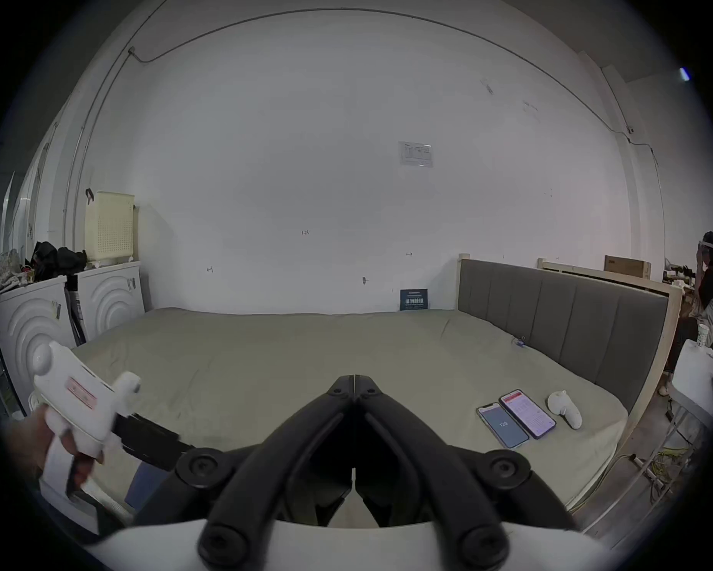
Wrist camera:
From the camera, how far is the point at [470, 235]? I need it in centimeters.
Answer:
The camera is 129 cm from the point at [470, 235].
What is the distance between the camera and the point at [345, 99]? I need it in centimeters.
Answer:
The camera is 107 cm from the point at [345, 99].
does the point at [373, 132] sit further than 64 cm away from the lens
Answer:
Yep.
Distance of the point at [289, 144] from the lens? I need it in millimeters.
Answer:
About 1096 mm.
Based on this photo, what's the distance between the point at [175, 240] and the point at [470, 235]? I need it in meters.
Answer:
Just about 1.98 m.
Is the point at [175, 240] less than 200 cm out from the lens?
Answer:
Yep.
